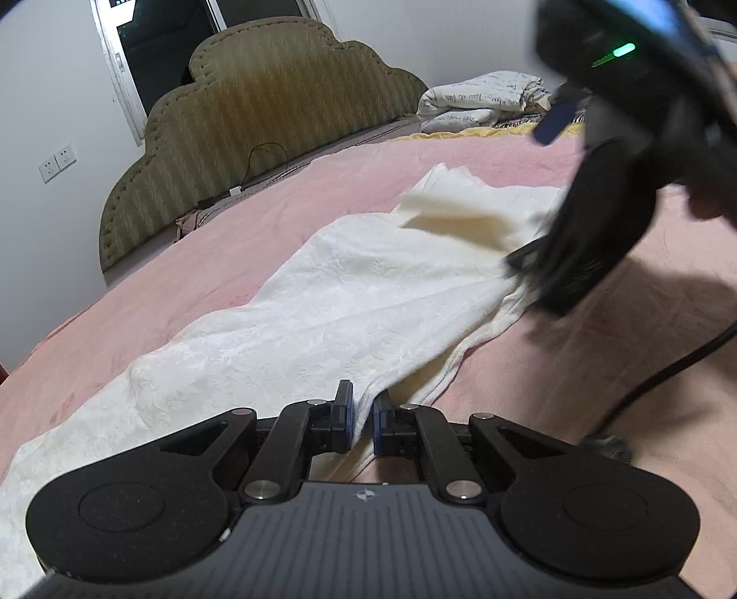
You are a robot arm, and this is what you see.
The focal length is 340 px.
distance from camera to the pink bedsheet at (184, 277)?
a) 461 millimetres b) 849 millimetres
a) 461 millimetres
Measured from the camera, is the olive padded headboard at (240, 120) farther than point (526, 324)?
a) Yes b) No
a) Yes
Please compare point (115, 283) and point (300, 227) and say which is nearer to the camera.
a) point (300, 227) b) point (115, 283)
a) point (300, 227)
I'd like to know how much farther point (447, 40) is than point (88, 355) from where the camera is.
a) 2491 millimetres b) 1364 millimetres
b) 1364 millimetres
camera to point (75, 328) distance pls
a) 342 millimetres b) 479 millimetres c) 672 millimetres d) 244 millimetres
b) 479 millimetres
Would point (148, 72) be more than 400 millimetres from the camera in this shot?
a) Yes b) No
a) Yes
